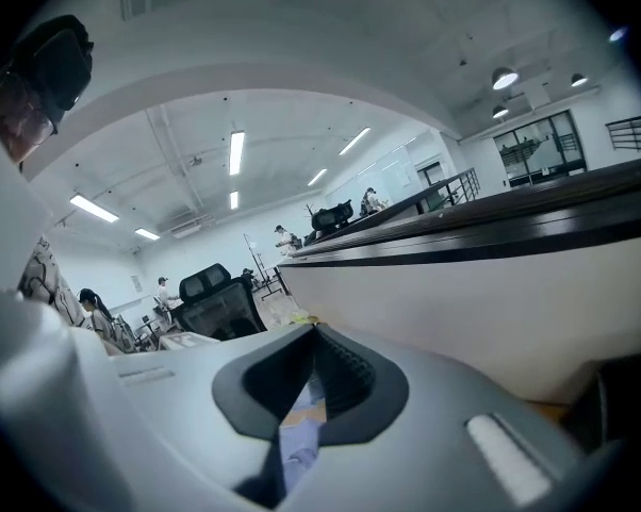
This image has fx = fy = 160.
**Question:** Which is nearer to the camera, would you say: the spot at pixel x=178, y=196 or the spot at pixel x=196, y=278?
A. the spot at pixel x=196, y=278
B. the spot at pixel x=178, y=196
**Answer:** A

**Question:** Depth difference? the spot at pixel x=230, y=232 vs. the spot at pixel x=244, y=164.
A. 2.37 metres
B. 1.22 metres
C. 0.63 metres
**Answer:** B

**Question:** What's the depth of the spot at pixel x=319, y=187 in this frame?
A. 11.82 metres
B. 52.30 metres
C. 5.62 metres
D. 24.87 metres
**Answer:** C

